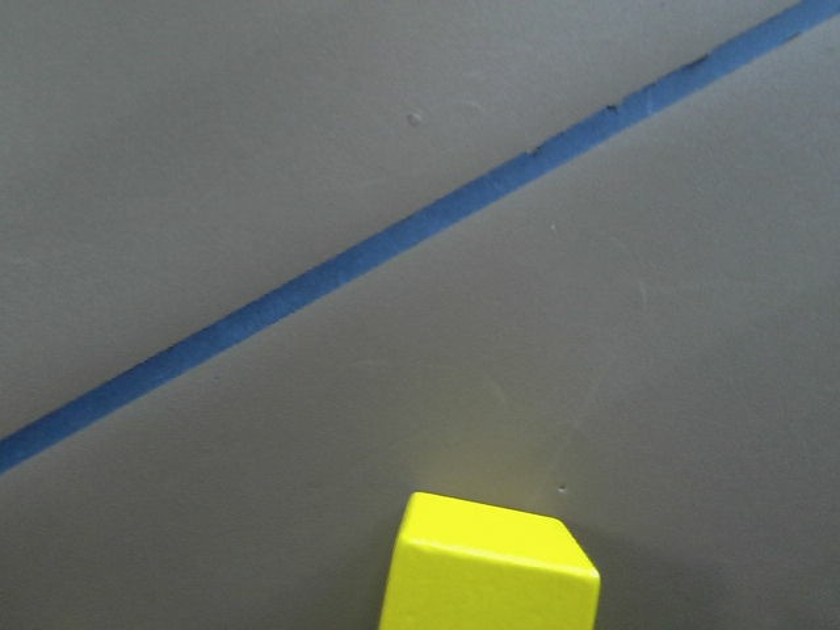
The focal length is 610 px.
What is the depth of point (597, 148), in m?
0.201
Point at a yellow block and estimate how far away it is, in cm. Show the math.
Position in the image: (474, 565)
Edges: (393, 559), (598, 596)
Apparent size = √((598 − 393)² + (596 − 559)²) = 208 px
Real size ≈ 5.0 cm
Depth = focal length × real size ÷ apparent size = 610 × 5.0 ÷ 208 = 14.7 cm
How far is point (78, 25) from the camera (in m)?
0.207
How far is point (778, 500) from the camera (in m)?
0.191
